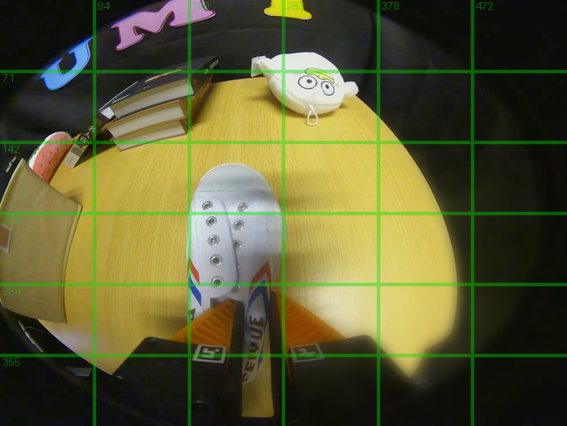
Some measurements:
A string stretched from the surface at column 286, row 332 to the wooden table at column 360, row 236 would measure 14.9 cm.
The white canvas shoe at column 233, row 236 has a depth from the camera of 15.0 cm.
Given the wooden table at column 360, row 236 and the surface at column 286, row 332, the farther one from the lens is the wooden table at column 360, row 236.
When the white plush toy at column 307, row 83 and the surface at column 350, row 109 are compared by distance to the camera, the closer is the white plush toy at column 307, row 83.
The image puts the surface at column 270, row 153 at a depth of 26.5 cm.
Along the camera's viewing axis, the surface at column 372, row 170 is 24.9 cm out.
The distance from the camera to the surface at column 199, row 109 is 34.2 cm.
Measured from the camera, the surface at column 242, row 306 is 12.1 cm away.
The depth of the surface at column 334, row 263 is 19.0 cm.
